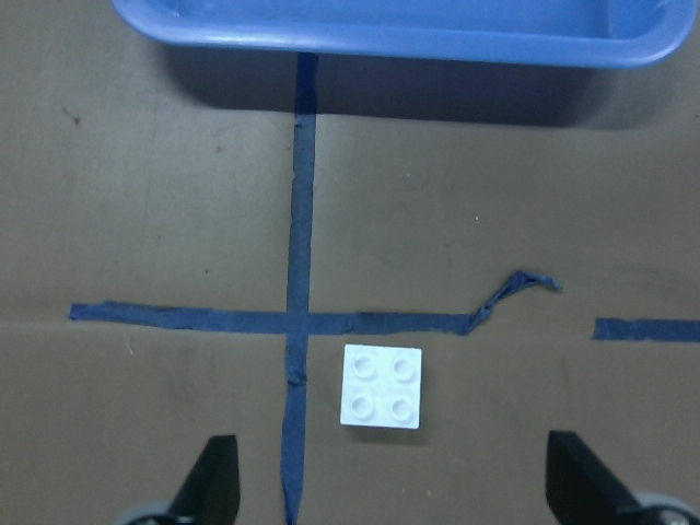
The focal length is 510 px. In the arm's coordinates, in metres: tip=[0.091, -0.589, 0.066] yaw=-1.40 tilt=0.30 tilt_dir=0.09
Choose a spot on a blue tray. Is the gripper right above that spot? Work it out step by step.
Blue tray: at (567, 24)
Going straight down, the gripper lands at: (380, 431)
Error right in the image: about 0.100 m
Error up in the image: about 0.193 m
Image right, in the arm's axes = (cos(yaw), sin(yaw)) = (cos(-1.40), sin(-1.40)) = (0.170, -0.985)
Image up, in the arm's axes = (-sin(yaw), cos(yaw)) = (0.985, 0.170)
Move = error right * image right + error up * image up = 0.100 * (0.170, -0.985) + 0.193 * (0.985, 0.170) = (0.207, -0.066) m
New position = tip + move = (0.091, -0.589) + (0.207, -0.066) = (0.298, -0.655) m
Distance to move = sqrt(0.207^2 + (-0.066)^2) = 0.217 m
Lined up (within 0.02 m)? 0.217 >= 0.02, so no
